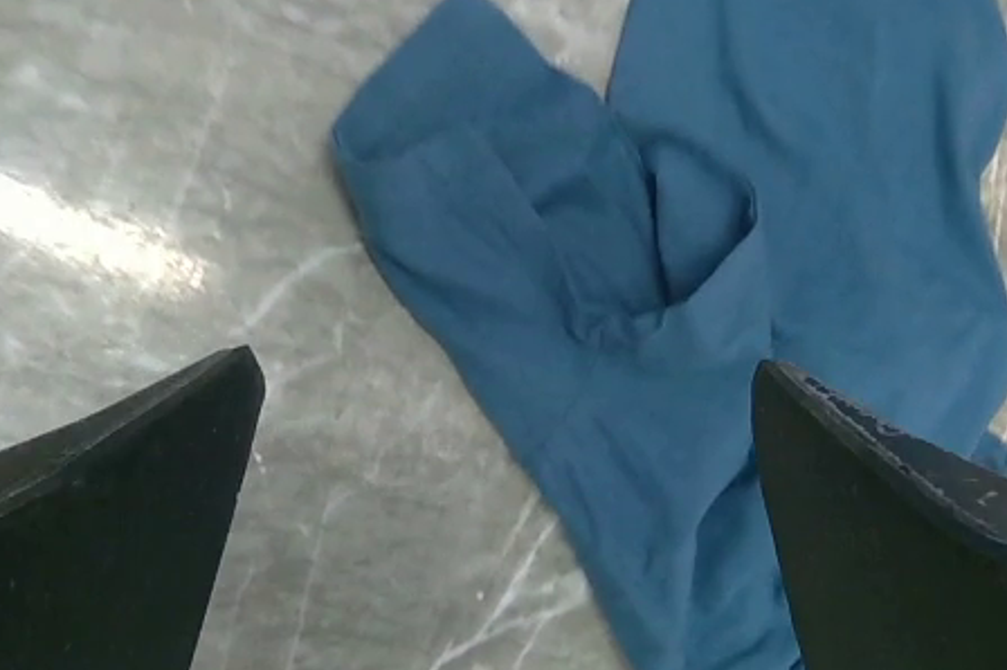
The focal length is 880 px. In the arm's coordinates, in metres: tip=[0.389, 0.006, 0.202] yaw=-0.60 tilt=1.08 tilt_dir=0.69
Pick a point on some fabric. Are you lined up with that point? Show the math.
Fabric: pixel (727, 268)
Going straight down, the gripper lands at: (287, 376)
Gap right in the image ≈ 0.150 m
Gap up in the image ≈ 0.042 m
Image right, in the arm's axes = (cos(yaw), sin(yaw)) = (cos(-0.60), sin(-0.60)) = (0.825, -0.565)
Image up, in the arm's axes = (-sin(yaw), cos(yaw)) = (0.565, 0.825)
Move = gap right × image right + gap up × image up = 0.150 × (0.825, -0.565) + 0.042 × (0.565, 0.825) = (0.147, -0.050) m
Goal = tip + move = (0.389, 0.006) + (0.147, -0.050) = (0.536, -0.044) m
Distance to move = √(0.147² + (-0.050)²) = 0.155 m
Lined up (within 0.02 m)? 0.155 ≥ 0.02, so no
